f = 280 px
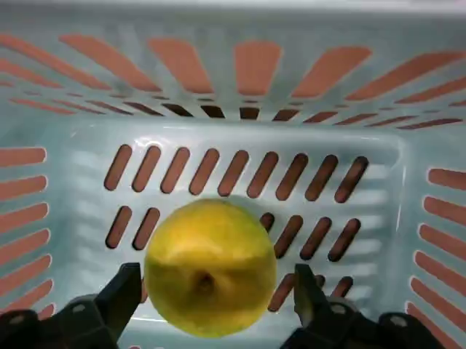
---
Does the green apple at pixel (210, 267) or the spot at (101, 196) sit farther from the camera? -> the spot at (101, 196)
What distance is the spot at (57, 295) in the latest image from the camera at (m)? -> 0.210m
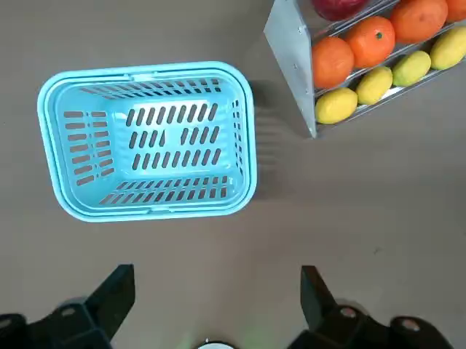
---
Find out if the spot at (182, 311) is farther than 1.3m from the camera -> no
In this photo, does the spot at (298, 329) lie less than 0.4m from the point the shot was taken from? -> no
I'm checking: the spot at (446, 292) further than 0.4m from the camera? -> yes
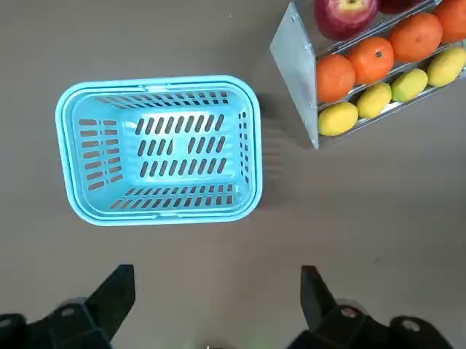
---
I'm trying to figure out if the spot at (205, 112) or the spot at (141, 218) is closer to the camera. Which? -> the spot at (141, 218)
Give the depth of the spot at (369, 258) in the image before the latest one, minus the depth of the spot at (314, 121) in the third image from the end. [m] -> 0.491m
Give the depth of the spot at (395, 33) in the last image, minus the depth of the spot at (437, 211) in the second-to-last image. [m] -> -0.182m
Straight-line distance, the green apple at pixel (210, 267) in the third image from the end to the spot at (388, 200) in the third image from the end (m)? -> 0.144m
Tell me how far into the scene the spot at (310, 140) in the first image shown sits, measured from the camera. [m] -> 0.205m
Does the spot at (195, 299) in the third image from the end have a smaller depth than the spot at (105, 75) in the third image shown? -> yes
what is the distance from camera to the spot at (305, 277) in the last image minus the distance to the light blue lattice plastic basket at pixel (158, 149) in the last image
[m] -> -0.494m
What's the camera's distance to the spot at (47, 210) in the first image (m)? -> 0.197m
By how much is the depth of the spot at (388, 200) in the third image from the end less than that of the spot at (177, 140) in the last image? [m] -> 0.414m
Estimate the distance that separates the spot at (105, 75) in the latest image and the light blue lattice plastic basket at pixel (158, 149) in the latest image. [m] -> 0.191m
